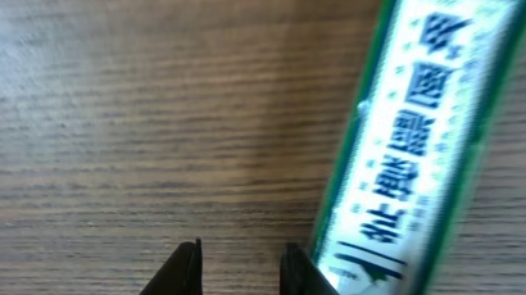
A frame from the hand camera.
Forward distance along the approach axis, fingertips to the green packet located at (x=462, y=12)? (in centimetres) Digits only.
1.9

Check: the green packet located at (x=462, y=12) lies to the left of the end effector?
nope

